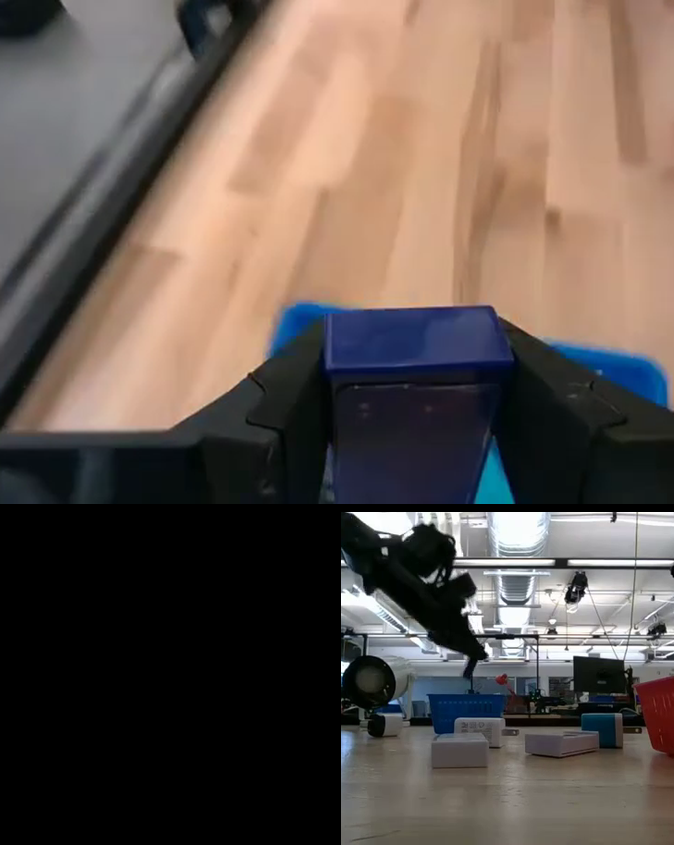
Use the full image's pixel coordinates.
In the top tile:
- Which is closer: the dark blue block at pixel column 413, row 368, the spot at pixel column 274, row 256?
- The dark blue block at pixel column 413, row 368, I think.
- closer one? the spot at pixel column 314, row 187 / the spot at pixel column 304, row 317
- The spot at pixel column 304, row 317 is closer.
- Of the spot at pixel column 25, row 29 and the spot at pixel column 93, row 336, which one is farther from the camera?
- My answer is the spot at pixel column 25, row 29.
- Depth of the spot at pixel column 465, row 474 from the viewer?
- About 9 centimeters from the camera.
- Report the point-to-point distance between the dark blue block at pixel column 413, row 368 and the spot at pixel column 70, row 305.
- That's roughly 28 centimeters.
